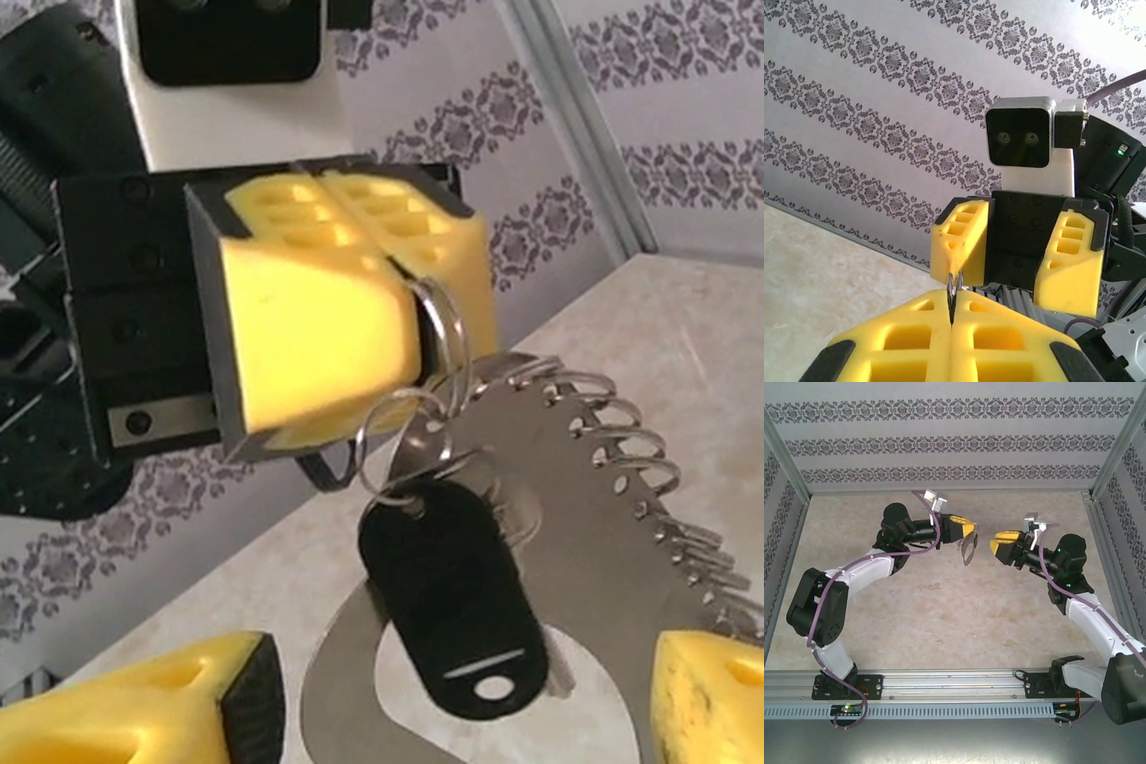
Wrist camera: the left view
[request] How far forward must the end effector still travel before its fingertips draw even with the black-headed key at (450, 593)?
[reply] roughly 5.0 cm
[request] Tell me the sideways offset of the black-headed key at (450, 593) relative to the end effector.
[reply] left by 0.2 cm
